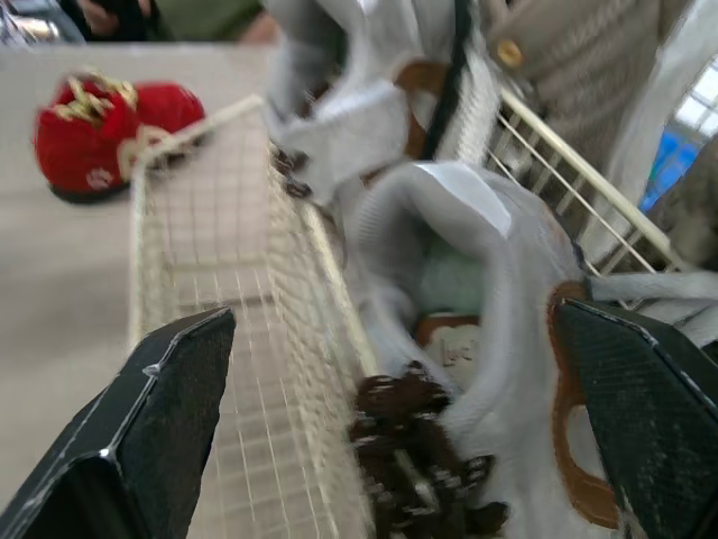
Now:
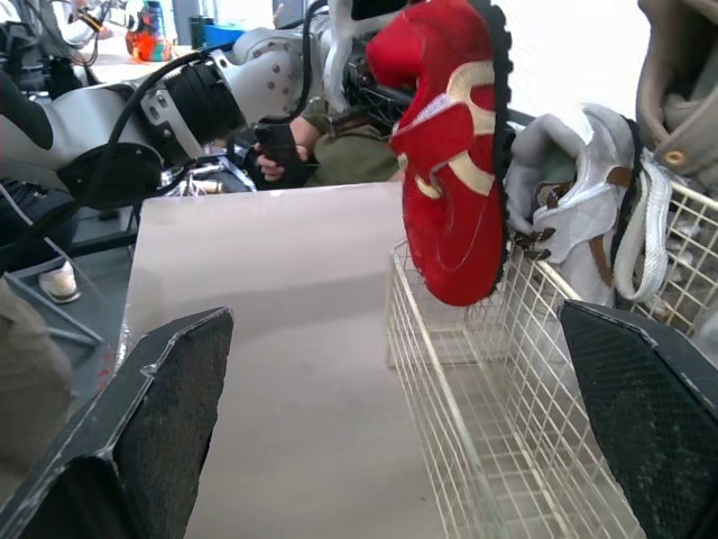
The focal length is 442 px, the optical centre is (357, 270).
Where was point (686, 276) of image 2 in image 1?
hidden
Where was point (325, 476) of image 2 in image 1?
hidden
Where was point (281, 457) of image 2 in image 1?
out of view
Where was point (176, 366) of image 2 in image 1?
on the gripper
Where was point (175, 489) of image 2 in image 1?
on the gripper
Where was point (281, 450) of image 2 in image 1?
out of view
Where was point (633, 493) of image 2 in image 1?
on the gripper
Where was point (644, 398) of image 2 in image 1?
on the gripper
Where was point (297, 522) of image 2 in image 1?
out of view
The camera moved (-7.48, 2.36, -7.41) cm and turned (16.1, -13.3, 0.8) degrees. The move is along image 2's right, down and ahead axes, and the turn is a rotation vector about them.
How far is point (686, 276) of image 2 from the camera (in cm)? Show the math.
Same point in image 1: hidden, so can't triangulate
Depth ~ 21.5 cm
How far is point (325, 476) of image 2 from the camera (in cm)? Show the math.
Same point in image 1: hidden, so can't triangulate
Depth ~ 26.4 cm
